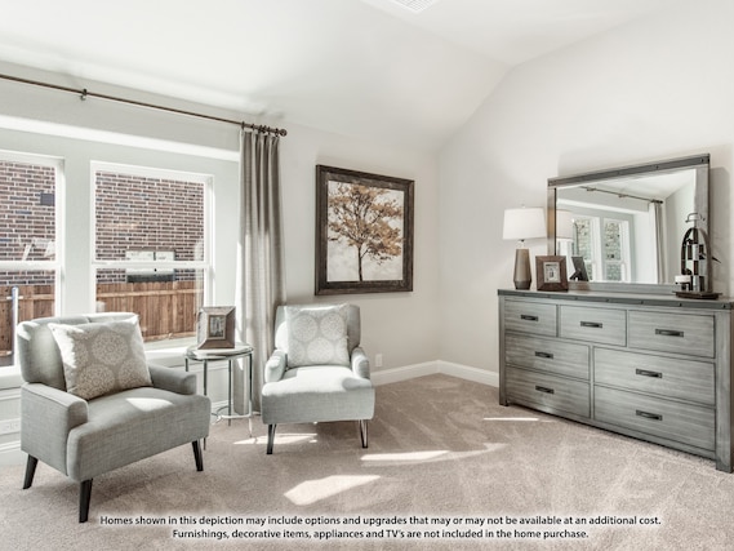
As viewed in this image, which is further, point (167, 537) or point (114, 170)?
point (114, 170)

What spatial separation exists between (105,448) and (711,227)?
3.74 metres

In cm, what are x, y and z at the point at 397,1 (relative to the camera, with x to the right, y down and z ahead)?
(21, -183, 324)

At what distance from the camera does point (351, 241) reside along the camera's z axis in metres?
4.43

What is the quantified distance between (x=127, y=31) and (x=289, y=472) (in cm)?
272

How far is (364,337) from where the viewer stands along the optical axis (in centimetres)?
455

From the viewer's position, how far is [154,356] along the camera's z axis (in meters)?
3.50

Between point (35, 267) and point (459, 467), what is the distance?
116 inches

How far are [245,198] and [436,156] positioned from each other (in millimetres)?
2283

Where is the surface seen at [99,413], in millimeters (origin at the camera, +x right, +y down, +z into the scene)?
(-1297, 671, 2401)

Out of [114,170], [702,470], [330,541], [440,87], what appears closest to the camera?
[330,541]

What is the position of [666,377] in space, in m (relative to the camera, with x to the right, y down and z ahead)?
(1.84, 0.63, 2.94)

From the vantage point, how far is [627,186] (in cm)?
357

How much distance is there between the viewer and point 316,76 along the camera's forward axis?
3702 millimetres

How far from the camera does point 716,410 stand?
2721 millimetres

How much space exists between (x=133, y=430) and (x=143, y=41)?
226 centimetres

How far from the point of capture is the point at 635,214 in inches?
140

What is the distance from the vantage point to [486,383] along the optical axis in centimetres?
461

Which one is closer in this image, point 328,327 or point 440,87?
point 328,327

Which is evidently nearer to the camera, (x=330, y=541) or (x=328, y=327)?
(x=330, y=541)

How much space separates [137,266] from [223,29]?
1755 millimetres

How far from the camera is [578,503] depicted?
2.33m

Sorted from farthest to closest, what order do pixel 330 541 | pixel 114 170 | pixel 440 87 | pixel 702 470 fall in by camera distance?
pixel 440 87 → pixel 114 170 → pixel 702 470 → pixel 330 541
